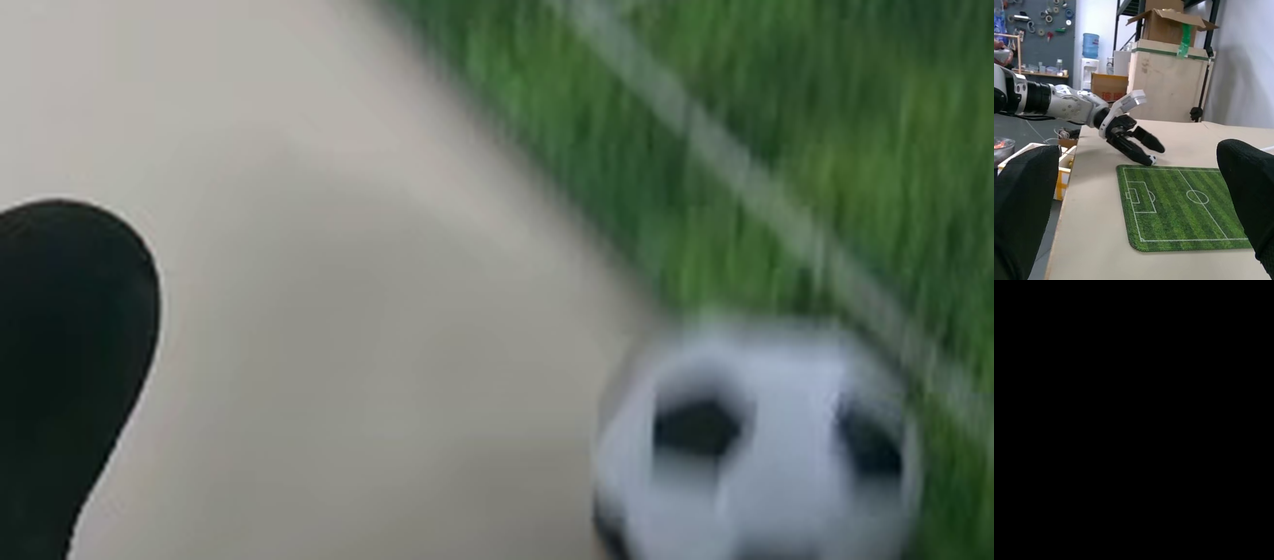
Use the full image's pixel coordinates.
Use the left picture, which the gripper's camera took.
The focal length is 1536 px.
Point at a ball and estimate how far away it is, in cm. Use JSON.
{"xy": [759, 484], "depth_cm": 10.2}
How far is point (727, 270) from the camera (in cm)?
12.4
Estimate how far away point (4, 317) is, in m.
0.082
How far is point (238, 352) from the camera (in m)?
0.116
